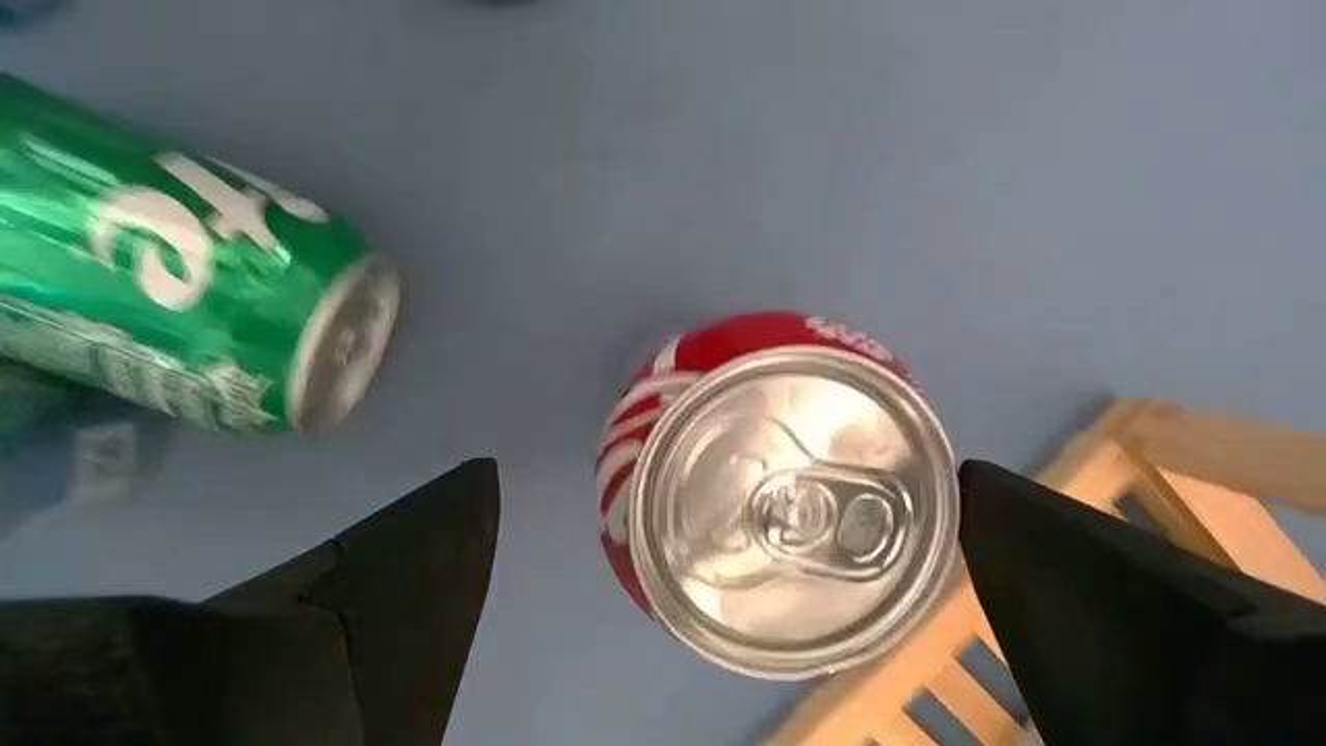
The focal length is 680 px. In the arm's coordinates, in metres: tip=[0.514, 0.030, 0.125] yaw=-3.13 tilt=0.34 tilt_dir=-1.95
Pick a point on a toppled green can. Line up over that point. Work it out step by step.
Toppled green can: at (199, 297)
Where the gripper would land: (727, 487)
Error right in the image ≈ -0.105 m
Error up in the image ≈ 0.033 m
Image right, in the arm's axes = (cos(yaw), sin(yaw)) = (cos(-3.13), sin(-3.13)) = (-1.000, -0.012)
Image up, in the arm's axes = (-sin(yaw), cos(yaw)) = (0.012, -1.000)
Move = error right × image right + error up × image up = -0.105 × (-1.000, -0.012) + 0.033 × (0.012, -1.000) = (0.105, -0.032) m
Goal = tip + move = (0.514, 0.030) + (0.105, -0.032) = (0.619, -0.002) m
Distance to move = √(0.105² + (-0.032)²) = 0.110 m
Lined up before moving (within 0.02 m)? 0.110 ≥ 0.02, so no
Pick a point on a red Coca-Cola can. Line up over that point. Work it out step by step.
Red Coca-Cola can: at (775, 475)
Where the gripper would land: (727, 487)
Error right in the image ≈ 0.008 m
Error up in the image ≈ 0.002 m
Image right, in the arm's axes = (cos(yaw), sin(yaw)) = (cos(-3.13), sin(-3.13)) = (-1.000, -0.012)
Image up, in the arm's axes = (-sin(yaw), cos(yaw)) = (0.012, -1.000)
Move = error right × image right + error up × image up = 0.008 × (-1.000, -0.012) + 0.002 × (0.012, -1.000) = (-0.008, -0.002) m
Goal = tip + move = (0.514, 0.030) + (-0.008, -0.002) = (0.506, 0.028) m
Distance to move = √((-0.008)² + (-0.002)²) = 0.008 m
Lined up before moving (within 0.02 m)? 0.008 < 0.02, so yes
